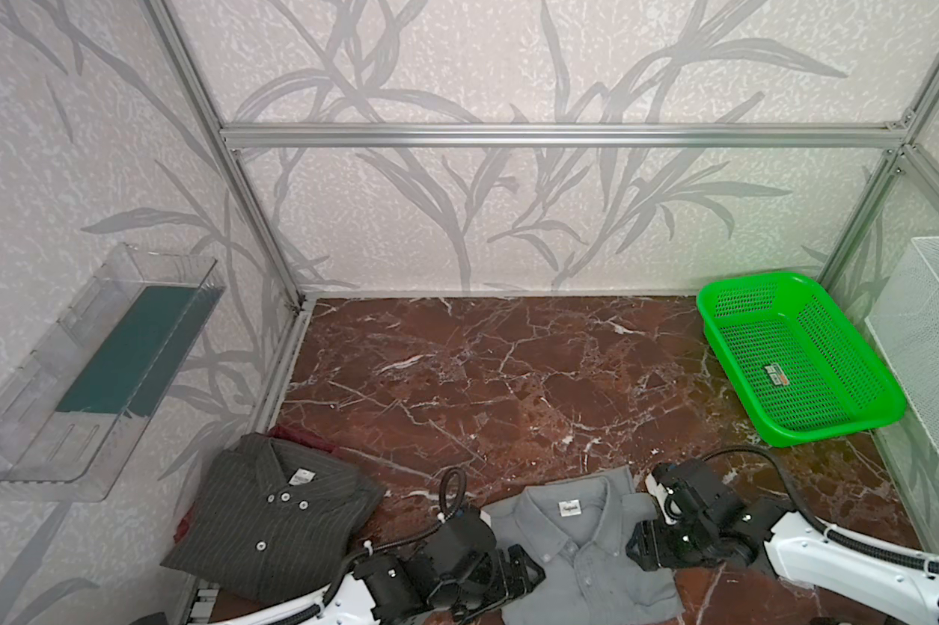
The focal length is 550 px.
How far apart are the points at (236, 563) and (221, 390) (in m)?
0.340
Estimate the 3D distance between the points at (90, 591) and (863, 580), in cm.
91.7
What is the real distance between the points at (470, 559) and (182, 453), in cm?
56.8
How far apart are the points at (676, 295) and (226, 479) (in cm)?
95.7
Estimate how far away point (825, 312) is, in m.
1.111
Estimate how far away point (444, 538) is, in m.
0.644
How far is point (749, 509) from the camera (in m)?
0.654
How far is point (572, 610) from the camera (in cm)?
79.0
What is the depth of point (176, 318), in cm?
69.9
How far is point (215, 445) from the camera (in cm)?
99.9
